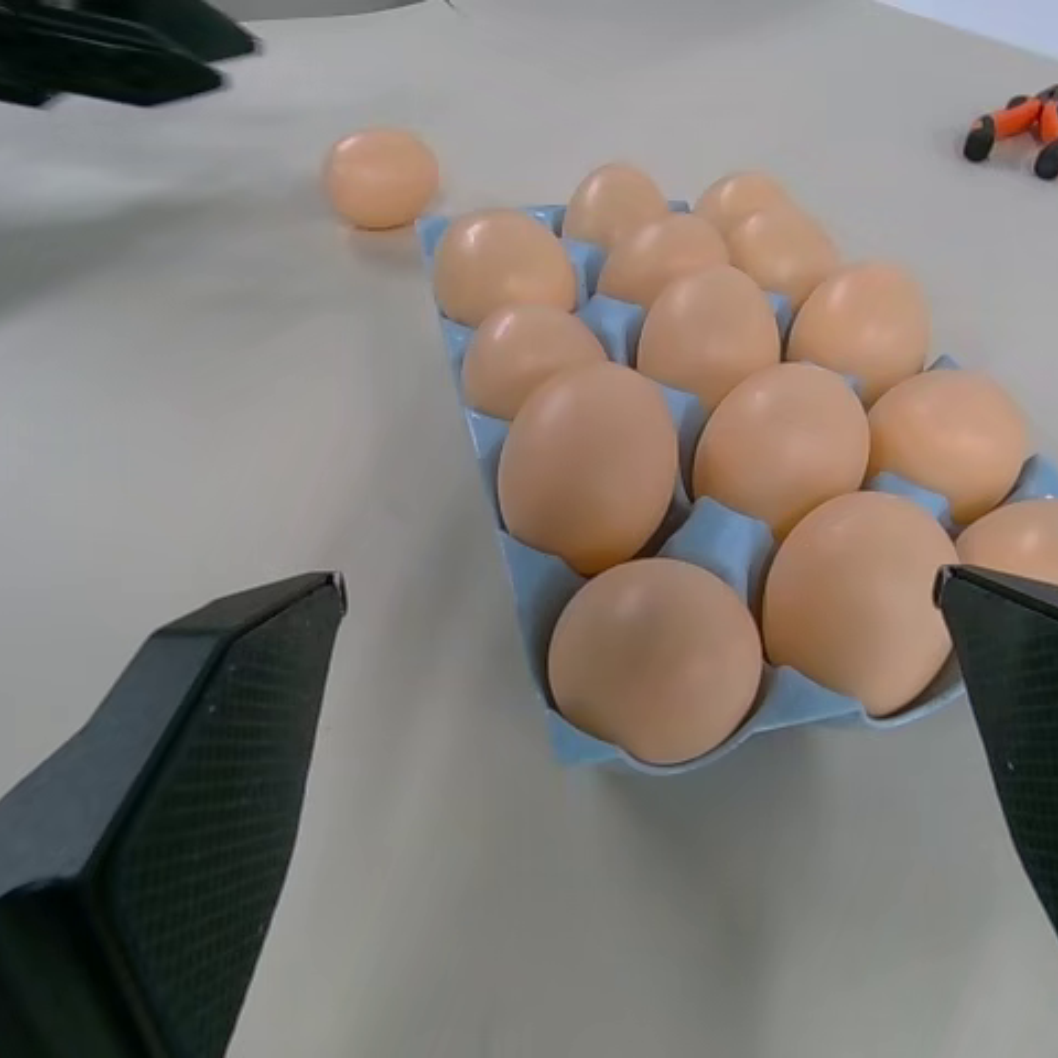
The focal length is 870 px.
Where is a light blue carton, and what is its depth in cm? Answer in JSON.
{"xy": [706, 534], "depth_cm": 19.2}
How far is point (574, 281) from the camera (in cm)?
26.9
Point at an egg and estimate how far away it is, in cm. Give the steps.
Location: (655, 651)
Edges: (564, 608), (752, 706)
Size in the image = sqrt((752 - 564)^2 + (706 - 608)^2) = 212 px
True size: about 4.0 cm
Depth = focal length * true size / size in the image = 870 * 4.0 / 212 = 16.4 cm
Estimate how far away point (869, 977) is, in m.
0.154
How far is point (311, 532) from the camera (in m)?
0.234
